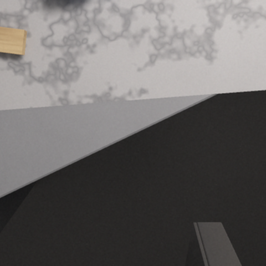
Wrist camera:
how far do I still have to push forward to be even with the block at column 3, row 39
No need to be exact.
28 cm

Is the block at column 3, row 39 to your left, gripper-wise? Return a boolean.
true

